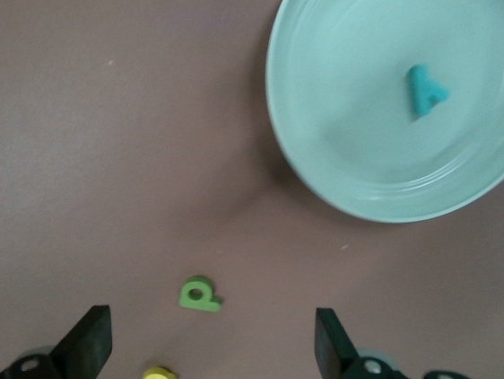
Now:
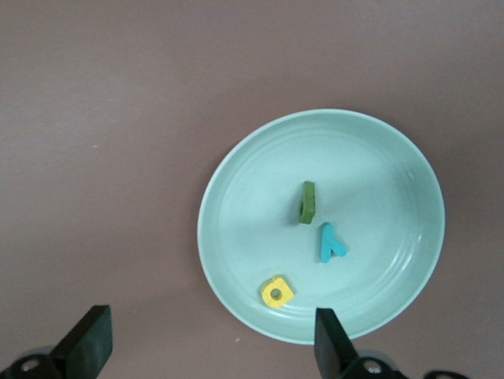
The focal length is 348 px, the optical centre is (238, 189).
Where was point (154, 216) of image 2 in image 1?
[207, 128]
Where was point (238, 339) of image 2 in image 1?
[345, 246]
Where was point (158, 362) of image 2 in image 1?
[262, 303]
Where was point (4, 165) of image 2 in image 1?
[8, 125]
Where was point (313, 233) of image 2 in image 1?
[401, 86]
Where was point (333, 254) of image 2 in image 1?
[433, 102]
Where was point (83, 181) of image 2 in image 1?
[110, 113]
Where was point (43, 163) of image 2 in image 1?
[54, 105]
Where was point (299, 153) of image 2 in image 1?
out of view
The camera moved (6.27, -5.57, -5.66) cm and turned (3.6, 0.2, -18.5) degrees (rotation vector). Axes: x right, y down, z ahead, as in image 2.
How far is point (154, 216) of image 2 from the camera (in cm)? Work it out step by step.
Same point in image 1: (207, 128)
Lens distortion: small
Corrected for the turn = (207, 128) rotated by (-3.6, -0.2, 18.5) degrees = (223, 143)
Disparity in y = 143 - 216 = -73 px
Pixels from centre = 143 - 189 = -46 px
Depth = (focal length · move down - pixels from centre · move ahead) / disparity = (348 · (-5.57) - (-46) · (-5.66)) / (-73) = (-1938.36 - 260.36) / (-73) = -2198.72 / (-73) = 30.1 cm
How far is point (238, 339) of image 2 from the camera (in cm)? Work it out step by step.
Same point in image 1: (345, 246)
Lens distortion: small
Corrected for the turn = (345, 246) rotated by (-3.6, -0.2, 18.5) degrees = (318, 300)
Disparity in x = 318 - 238 = 80 px
Pixels from centre = 318 - 238 = 80 px
Depth = (focal length · move right - pixels from centre · move ahead) / disparity = (348 · 6.27 - 80 · (-5.66)) / 80 = (2181.96 - (-452.8)) / 80 = 2634.76 / 80 = 32.9 cm
